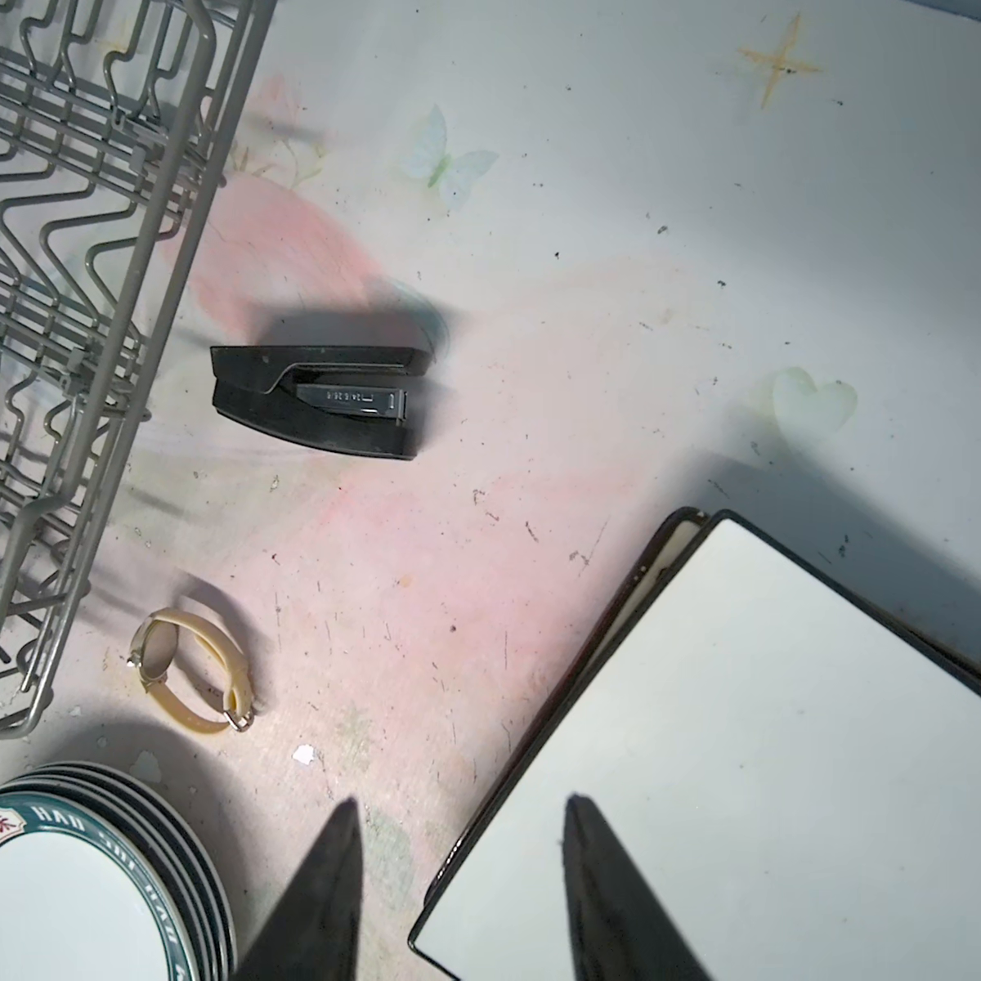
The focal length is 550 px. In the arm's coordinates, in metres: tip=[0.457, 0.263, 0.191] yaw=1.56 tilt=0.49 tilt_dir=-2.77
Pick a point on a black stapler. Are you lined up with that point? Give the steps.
Black stapler: pixel (321, 399)
Going straight down, the gripper lands at: (524, 615)
Offset right in the picture ≈ -0.093 m
Offset up in the picture ≈ 0.095 m
Picture right, in the arm's axes = (cos(yaw), sin(yaw)) = (cos(1.56), sin(1.56)) = (0.011, 1.000)
Picture up, in the arm's axes = (-sin(yaw), cos(yaw)) = (-1.000, 0.011)
Move = offset right * picture right + offset up * picture up = -0.093 * (0.011, 1.000) + 0.095 * (-1.000, 0.011) = (-0.096, -0.092) m
Goal = tip + move = (0.457, 0.263) + (-0.096, -0.092) = (0.361, 0.171) m
Length of the move = sqrt((-0.096)^2 + (-0.092)^2) = 0.133 m
Lined up (within 0.02 m)? 0.133 >= 0.02, so no
